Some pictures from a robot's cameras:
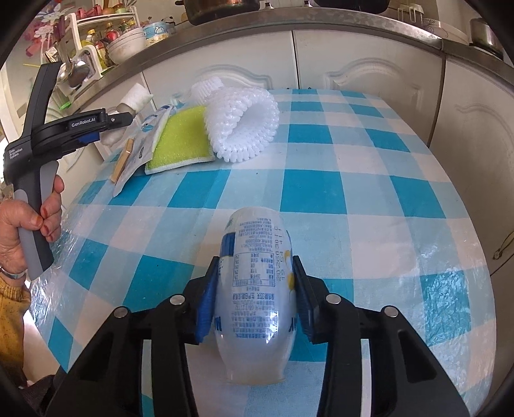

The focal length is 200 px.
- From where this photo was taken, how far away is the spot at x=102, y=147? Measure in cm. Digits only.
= 60
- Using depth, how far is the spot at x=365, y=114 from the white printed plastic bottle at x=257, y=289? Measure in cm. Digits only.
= 34
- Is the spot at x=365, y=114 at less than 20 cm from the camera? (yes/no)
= No.
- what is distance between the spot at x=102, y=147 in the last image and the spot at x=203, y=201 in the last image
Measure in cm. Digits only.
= 77
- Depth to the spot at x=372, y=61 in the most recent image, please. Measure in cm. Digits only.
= 30
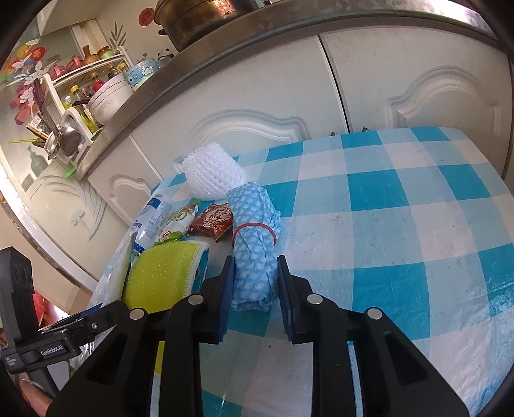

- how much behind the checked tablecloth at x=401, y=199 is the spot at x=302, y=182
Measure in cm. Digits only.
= 7
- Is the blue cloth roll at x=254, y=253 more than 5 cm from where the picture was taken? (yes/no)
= Yes.
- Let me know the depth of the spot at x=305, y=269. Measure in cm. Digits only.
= 14
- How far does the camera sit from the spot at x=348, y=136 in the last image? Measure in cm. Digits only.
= 25
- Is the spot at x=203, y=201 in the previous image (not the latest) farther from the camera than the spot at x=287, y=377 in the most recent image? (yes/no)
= Yes.
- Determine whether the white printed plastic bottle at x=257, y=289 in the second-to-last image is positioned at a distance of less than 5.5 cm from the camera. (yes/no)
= No.
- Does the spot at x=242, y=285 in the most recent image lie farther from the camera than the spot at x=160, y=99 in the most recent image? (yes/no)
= No.
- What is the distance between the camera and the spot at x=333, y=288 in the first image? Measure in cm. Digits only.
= 12
